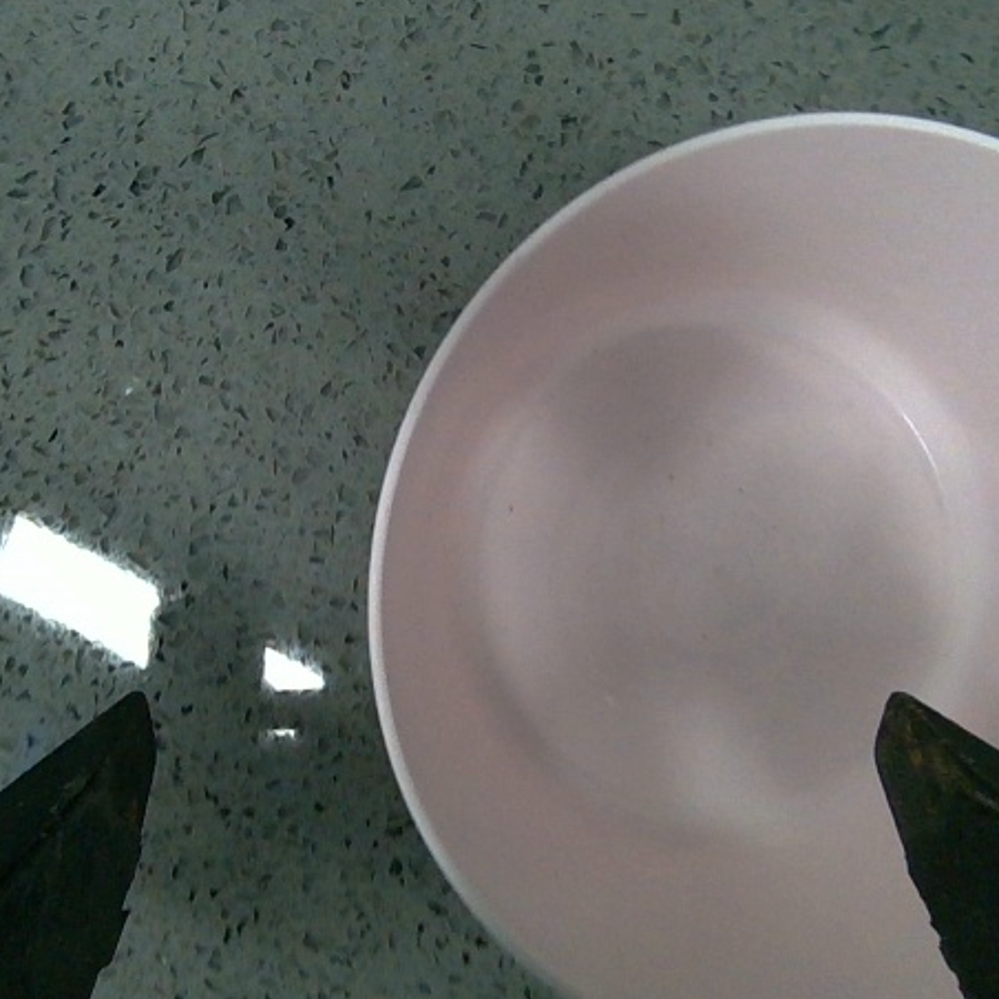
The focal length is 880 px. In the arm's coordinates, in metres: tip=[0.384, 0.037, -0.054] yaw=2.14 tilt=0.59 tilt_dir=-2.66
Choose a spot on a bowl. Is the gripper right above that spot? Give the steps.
Bowl: pixel (763, 454)
Where the gripper would land: (459, 674)
Error right in the picture ≈ 0.053 m
Error up in the picture ≈ 0.038 m
Picture right, in the arm's axes = (cos(yaw), sin(yaw)) = (cos(2.14), sin(2.14)) = (-0.539, 0.842)
Picture up, in the arm's axes = (-sin(yaw), cos(yaw)) = (-0.842, -0.539)
Move = error right × picture right + error up × picture up = 0.053 × (-0.539, 0.842) + 0.038 × (-0.842, -0.539) = (-0.061, 0.024) m
Target = tip + move = (0.384, 0.037) + (-0.061, 0.024) = (0.323, 0.061) m
Distance to move = √((-0.061)² + 0.024²) = 0.066 m
Lined up (within 0.02 m)? 0.066 ≥ 0.02, so no
